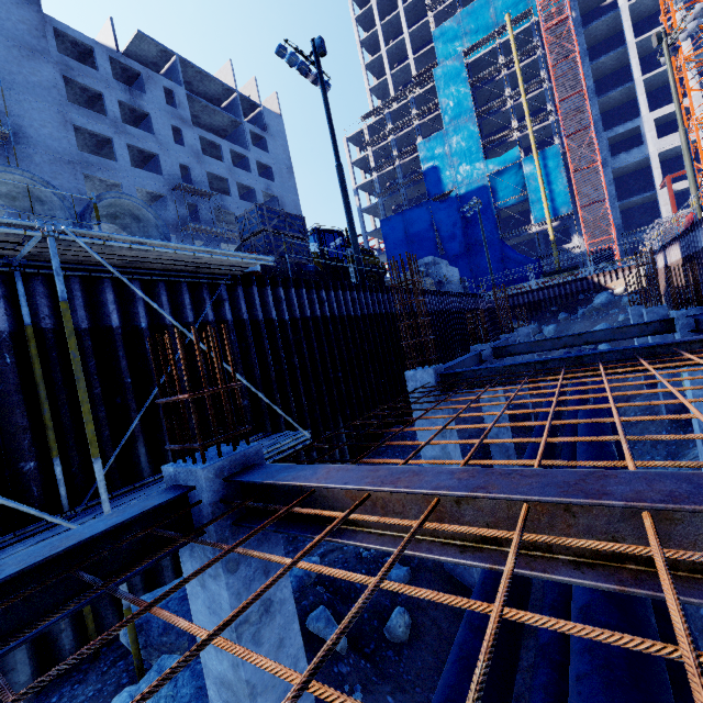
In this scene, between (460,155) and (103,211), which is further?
(460,155)

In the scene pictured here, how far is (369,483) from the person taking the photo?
2.10 metres

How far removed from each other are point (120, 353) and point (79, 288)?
4.15 ft

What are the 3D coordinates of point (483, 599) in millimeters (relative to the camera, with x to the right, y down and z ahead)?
(1700, 3182, 4516)

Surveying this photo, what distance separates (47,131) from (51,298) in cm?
3188

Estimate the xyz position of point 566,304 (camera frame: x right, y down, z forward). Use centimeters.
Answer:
(2226, -484, 3644)

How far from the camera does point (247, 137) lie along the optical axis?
145 ft

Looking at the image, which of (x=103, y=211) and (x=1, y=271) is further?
(x=103, y=211)

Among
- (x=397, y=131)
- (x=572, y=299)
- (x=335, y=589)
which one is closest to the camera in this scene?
(x=335, y=589)

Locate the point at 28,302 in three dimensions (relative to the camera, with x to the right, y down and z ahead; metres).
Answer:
(-5.10, -0.77, 5.54)

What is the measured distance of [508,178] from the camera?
144 ft

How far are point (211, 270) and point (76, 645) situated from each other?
22.2ft

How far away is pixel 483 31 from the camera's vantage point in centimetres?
4672

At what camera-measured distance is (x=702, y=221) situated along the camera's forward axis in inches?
584

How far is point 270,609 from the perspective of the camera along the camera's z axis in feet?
9.80

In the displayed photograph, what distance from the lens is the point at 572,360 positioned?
19.1 ft

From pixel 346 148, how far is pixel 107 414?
202ft

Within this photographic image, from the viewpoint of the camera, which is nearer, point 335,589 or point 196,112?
point 335,589

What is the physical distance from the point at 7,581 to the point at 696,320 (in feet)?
39.1

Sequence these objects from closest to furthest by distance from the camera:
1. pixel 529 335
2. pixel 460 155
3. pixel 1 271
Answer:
pixel 1 271 → pixel 529 335 → pixel 460 155

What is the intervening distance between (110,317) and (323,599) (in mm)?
6184

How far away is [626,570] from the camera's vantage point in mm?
1503

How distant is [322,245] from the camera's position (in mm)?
18797
